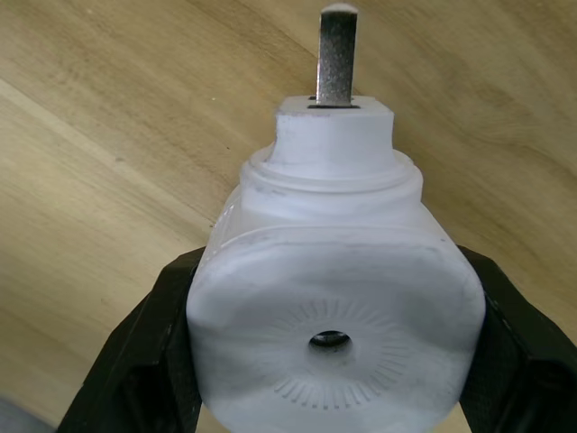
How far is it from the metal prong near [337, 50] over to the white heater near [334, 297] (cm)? 5
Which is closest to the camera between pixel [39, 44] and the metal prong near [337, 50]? metal prong near [337, 50]
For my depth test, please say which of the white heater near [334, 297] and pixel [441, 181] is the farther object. pixel [441, 181]
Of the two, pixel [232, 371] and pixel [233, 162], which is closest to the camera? pixel [232, 371]
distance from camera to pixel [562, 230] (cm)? 11
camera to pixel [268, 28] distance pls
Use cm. 9
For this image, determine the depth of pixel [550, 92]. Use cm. 10
